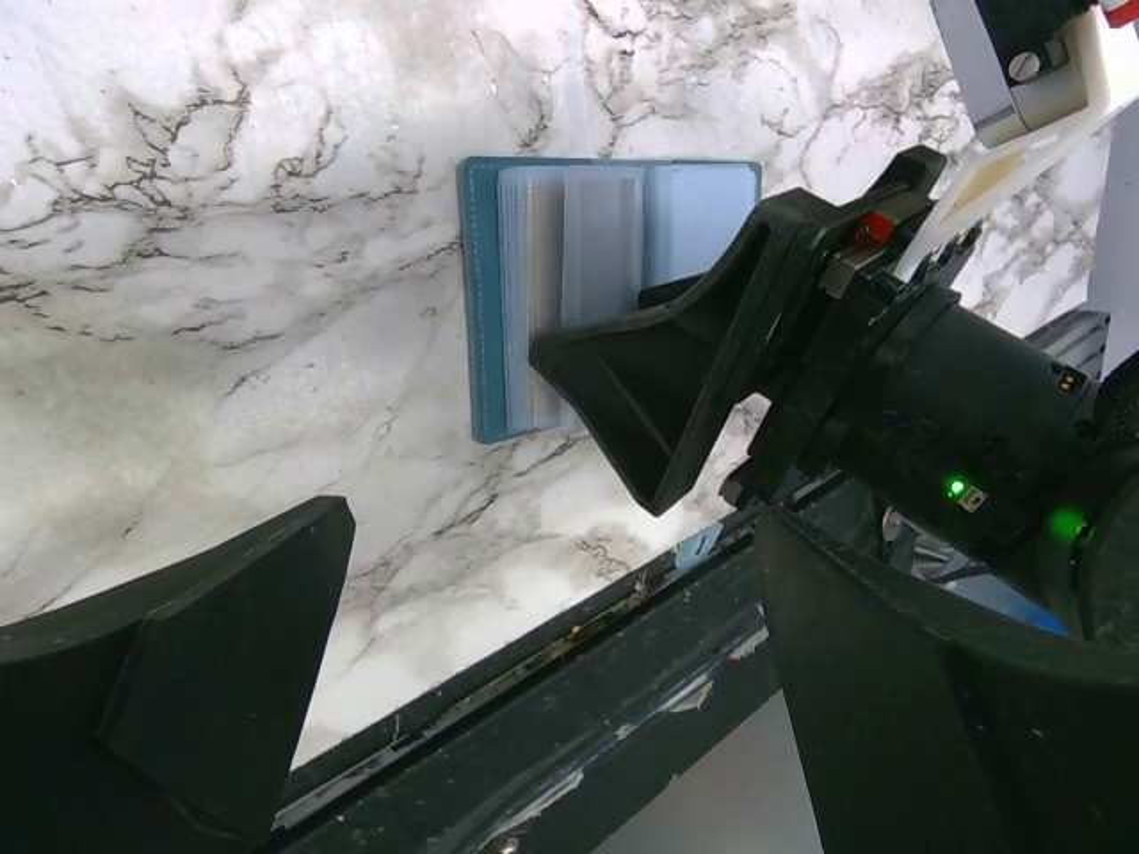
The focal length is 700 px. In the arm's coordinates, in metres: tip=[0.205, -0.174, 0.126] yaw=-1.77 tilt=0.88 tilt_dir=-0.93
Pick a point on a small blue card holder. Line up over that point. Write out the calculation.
Small blue card holder: at (694, 203)
Spot straight below the gripper: (344, 424)
Gap right in the image ≈ 0.151 m
Gap up in the image ≈ 0.075 m
Image right, in the arm's axes = (cos(yaw), sin(yaw)) = (cos(-1.77), sin(-1.77)) = (-0.198, -0.980)
Image up, in the arm's axes = (-sin(yaw), cos(yaw)) = (0.980, -0.198)
Move = gap right × image right + gap up × image up = 0.151 × (-0.198, -0.980) + 0.075 × (0.980, -0.198) = (0.044, -0.163) m
Goal = tip + move = (0.205, -0.174) + (0.044, -0.163) = (0.249, -0.337) m
Length of the move = √(0.044² + (-0.163)²) = 0.169 m
Lined up before moving (within 0.02 m)? 0.169 ≥ 0.02, so no
